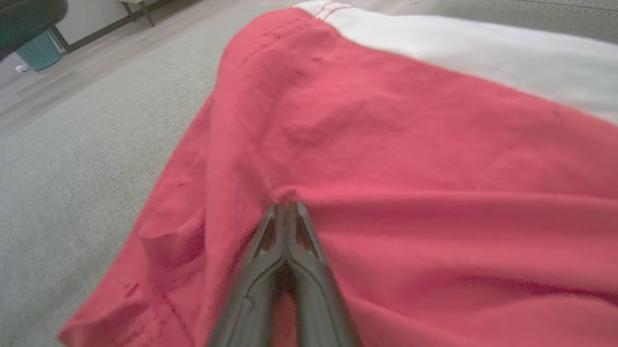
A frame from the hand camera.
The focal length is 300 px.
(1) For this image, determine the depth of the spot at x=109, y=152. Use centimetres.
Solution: roughly 23.8 cm
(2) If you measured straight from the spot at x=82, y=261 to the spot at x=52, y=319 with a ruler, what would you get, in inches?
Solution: roughly 1.3 in
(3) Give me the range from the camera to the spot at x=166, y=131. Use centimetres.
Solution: roughly 23.7 cm
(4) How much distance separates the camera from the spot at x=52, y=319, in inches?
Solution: roughly 5.5 in
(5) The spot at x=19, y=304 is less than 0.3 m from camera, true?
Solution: yes
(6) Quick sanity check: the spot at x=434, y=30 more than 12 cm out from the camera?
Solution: yes
